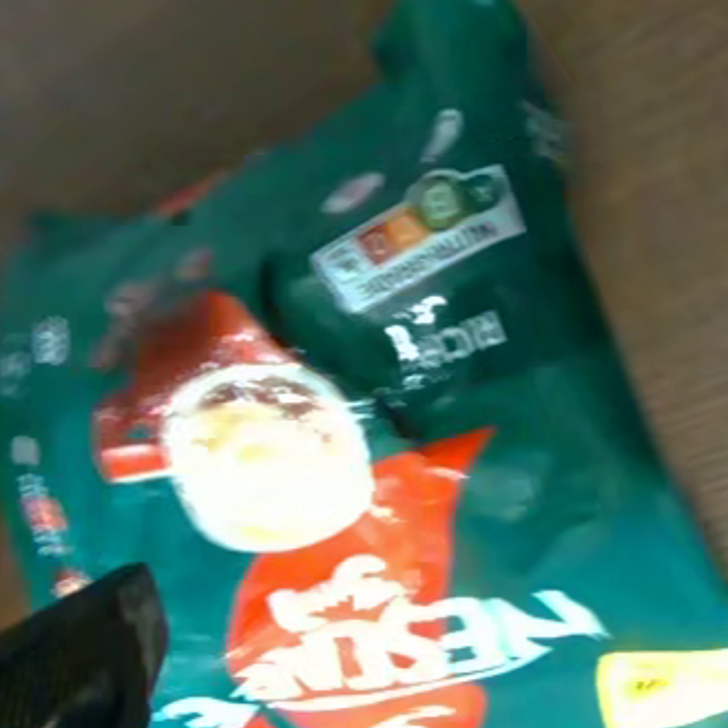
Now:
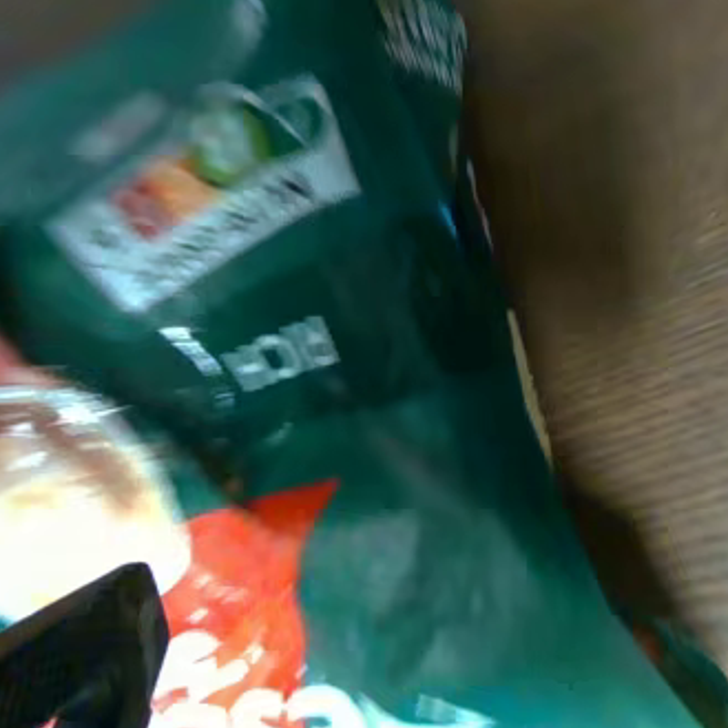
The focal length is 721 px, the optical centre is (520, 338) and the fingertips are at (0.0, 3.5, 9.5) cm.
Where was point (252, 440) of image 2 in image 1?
[427, 403]
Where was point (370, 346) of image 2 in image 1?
[525, 332]
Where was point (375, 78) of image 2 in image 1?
[531, 163]
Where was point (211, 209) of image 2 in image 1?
[426, 243]
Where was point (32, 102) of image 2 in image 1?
[267, 176]
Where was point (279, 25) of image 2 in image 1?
[472, 132]
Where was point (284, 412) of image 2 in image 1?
[455, 381]
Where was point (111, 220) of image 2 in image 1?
[355, 251]
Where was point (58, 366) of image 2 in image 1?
[300, 350]
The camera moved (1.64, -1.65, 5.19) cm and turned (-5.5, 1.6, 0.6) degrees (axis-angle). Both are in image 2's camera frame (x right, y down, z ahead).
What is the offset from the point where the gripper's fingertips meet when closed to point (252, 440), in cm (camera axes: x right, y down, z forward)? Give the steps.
Same point in image 1: (427, 403)
Lens distortion: small
Without the rotation = (427, 403) rotated by (5.5, -1.6, -0.6) degrees = (407, 335)
Parallax in x = 407 - 252 = 155 px
Pixels from centre = 407 - 520 = -113 px
Depth = (focal length · move right - pixels from centre · move ahead) / parallax = (721 · 1.64 - (-113) · 5.19) / 155 = (1182.44 - (-586.47)) / 155 = 1768.91 / 155 = 11.4 cm
Right of the camera = (x - centre x) · depth / focal length = (252 - 520) · 11.4 / 721 = -4.2 cm
Down from the camera = (y - centre y) · depth / focal length = (440 - 338) · 11.4 / 721 = 1.6 cm
From the fingertips = (right, down, depth) - fingertips = (-4.2, 1.6, 11.4) - (0.0, 3.5, 9.5) = (-4.2, -1.9, 1.9) cm
Between the fingers? no
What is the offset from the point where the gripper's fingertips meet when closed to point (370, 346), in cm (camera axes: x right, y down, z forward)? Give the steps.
Same point in image 1: (525, 332)
Lens distortion: small
Without the rotation = (525, 332) rotated by (5.5, -1.6, -0.6) degrees = (504, 263)
Parallax in x = 504 - 370 = 134 px
Pixels from centre = 504 - 520 = -16 px
Depth = (focal length · move right - pixels from centre · move ahead) / parallax = (721 · 1.64 - (-16) · 5.19) / 134 = (1182.44 - (-83.04)) / 134 = 1265.48 / 134 = 9.4 cm
Right of the camera = (x - centre x) · depth / focal length = (370 - 520) · 9.4 / 721 = -2.0 cm
Down from the camera = (y - centre y) · depth / focal length = (346 - 338) · 9.4 / 721 = 0.1 cm
From the fingertips = (right, down, depth) - fingertips = (-2.0, 0.1, 9.4) - (0.0, 3.5, 9.5) = (-2.0, -3.4, -0.1) cm
Between the fingers? no
